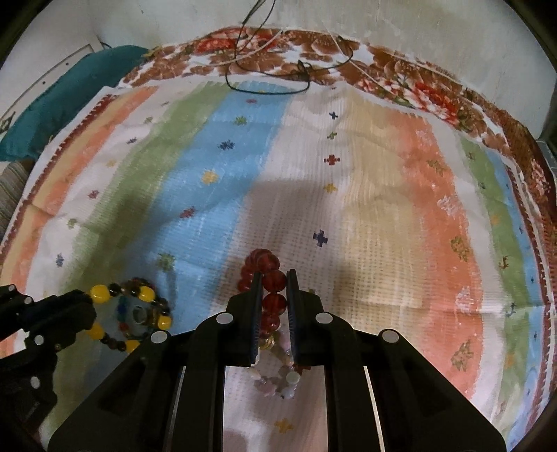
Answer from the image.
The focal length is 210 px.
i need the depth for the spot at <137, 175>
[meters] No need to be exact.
It's roughly 0.25 meters from the lens.
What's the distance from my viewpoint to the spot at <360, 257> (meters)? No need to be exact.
0.19 meters.
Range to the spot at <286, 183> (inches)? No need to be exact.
It's roughly 9 inches from the lens.
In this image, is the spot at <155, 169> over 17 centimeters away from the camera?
yes
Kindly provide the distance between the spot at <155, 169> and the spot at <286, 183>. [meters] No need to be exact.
Roughly 0.18 meters.
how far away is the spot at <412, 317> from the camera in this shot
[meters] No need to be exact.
It's 0.16 meters away.
